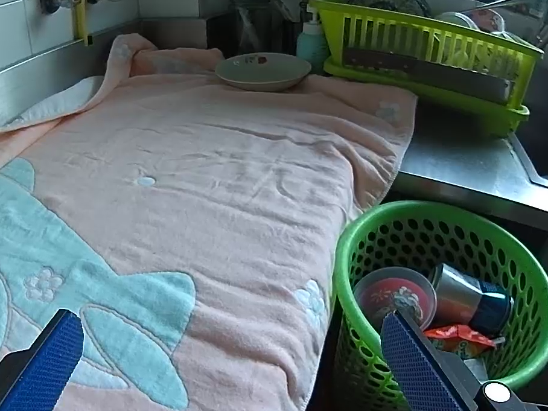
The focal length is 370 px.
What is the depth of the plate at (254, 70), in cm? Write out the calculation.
Actual size: about 17.3 cm
Opposite edges: (216, 72), (309, 72)
Size in the image = 309 - 216 = 93 px
Depth = focal length * actual size / size in the image = 370 * 17.3 / 93 = 68.8 cm
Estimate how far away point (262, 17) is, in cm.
74.6
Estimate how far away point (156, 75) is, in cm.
69.4
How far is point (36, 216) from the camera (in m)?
0.361
